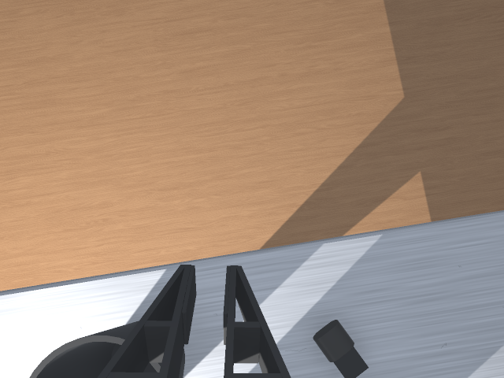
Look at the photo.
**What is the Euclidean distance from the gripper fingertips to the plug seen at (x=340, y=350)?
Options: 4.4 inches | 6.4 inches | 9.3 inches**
6.4 inches

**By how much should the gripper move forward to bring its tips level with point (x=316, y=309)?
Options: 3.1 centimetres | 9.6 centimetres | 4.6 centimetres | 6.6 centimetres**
9.6 centimetres

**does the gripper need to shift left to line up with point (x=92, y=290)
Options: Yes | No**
Yes

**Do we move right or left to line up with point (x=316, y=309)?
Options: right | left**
right

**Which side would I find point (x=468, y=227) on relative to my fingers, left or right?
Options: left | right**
right

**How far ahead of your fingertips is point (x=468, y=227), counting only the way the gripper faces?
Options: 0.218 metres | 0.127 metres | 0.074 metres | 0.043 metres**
0.127 metres

